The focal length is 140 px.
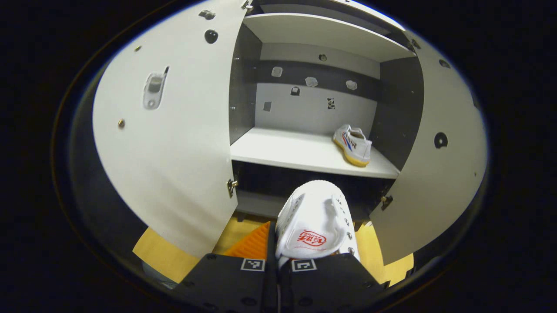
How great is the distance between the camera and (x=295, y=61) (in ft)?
1.30

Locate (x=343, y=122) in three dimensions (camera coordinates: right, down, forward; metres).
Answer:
(0.262, -0.159, 0.497)

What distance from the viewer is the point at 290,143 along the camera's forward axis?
42.0cm

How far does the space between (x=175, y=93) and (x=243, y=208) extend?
1.274 feet

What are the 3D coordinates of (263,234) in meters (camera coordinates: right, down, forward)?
(-0.013, 0.080, 0.110)

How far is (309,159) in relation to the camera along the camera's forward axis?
328 mm

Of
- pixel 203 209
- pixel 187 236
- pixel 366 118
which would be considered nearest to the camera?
pixel 187 236

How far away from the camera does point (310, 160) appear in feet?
1.06

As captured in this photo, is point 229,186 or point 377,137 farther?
point 377,137

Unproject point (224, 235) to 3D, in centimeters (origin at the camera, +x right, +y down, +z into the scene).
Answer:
(-19.2, 32.0, 40.3)

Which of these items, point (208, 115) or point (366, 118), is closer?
point (208, 115)

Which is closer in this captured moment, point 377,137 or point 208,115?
point 208,115

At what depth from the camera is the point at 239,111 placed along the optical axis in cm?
36.4

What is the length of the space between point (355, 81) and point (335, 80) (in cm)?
8.4

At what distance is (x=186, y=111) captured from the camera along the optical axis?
0.504 ft

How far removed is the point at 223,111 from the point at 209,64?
118 millimetres

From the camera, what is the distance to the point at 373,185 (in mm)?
398

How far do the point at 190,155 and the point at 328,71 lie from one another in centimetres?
52.8

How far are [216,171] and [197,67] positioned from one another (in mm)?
228

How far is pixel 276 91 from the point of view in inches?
18.70

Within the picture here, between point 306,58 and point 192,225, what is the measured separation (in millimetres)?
645

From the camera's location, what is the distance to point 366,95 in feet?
1.37

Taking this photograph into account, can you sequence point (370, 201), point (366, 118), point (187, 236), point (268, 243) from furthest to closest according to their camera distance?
point (366, 118) > point (370, 201) > point (187, 236) > point (268, 243)
